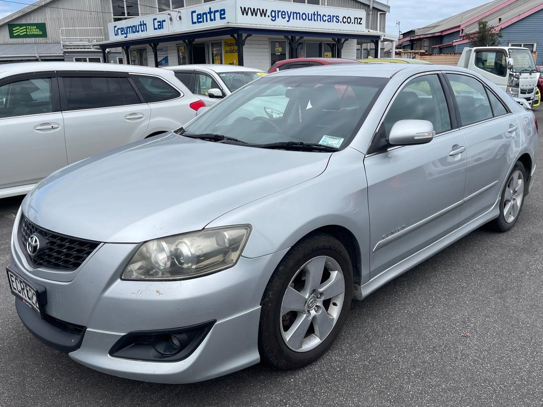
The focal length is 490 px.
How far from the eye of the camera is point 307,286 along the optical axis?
2478mm

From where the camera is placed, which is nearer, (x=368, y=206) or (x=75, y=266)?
(x=75, y=266)

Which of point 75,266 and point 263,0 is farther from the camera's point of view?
point 263,0

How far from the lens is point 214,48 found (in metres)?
21.9

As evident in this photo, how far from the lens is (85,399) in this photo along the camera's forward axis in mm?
2392

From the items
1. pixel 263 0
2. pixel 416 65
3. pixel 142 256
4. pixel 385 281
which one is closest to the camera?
pixel 142 256

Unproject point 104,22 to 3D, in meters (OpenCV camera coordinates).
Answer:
(-11.83, -12.84, 34.83)

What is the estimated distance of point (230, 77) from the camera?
8431 mm

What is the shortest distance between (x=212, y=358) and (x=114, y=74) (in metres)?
4.87

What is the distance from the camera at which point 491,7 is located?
3586 cm

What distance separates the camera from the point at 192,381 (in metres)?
2.13

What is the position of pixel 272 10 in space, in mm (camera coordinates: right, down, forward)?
(35, -7651, 19342)

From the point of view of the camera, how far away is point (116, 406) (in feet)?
7.68

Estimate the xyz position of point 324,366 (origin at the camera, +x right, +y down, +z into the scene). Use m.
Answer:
(0.29, 0.88, 2.61)

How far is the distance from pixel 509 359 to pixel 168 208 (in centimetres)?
200

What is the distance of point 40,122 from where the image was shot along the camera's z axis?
17.6ft

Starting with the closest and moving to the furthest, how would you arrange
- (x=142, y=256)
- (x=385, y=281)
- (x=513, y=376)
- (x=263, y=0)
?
(x=142, y=256), (x=513, y=376), (x=385, y=281), (x=263, y=0)

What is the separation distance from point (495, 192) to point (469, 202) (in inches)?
21.8

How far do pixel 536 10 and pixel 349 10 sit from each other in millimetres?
14642

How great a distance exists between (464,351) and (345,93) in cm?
174

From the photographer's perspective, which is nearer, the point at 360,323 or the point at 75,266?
the point at 75,266

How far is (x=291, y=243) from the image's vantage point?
7.46ft

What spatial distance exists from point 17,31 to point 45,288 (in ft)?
135
